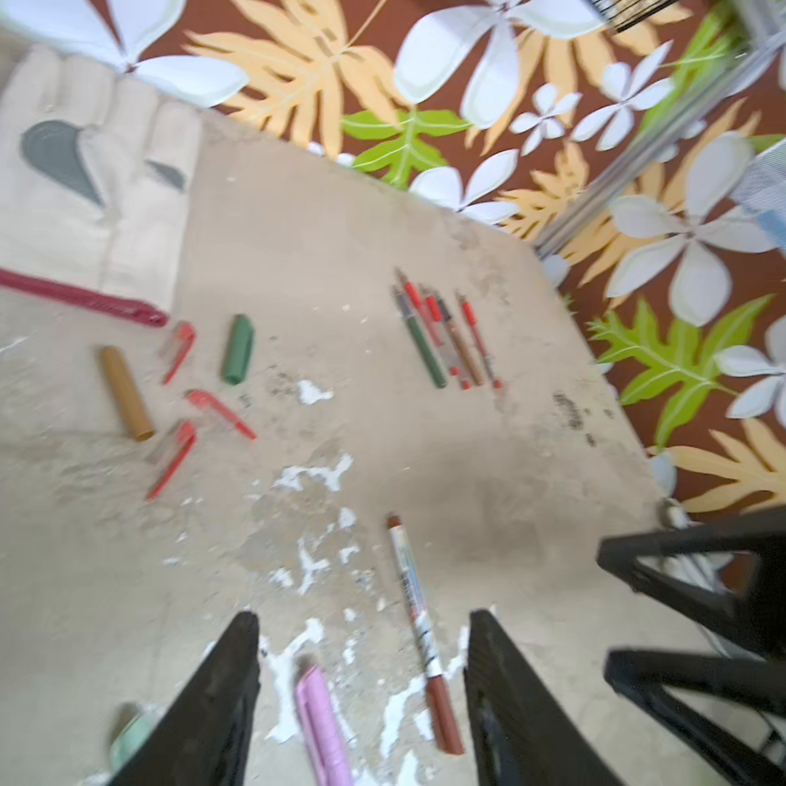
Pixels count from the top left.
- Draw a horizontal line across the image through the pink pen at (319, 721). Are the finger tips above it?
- Yes.
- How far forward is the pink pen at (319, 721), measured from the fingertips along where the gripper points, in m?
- The pink pen at (319, 721) is 0.076 meters ahead.
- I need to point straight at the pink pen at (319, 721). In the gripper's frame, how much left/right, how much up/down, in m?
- It's 0.024 meters left and 0.173 meters down.
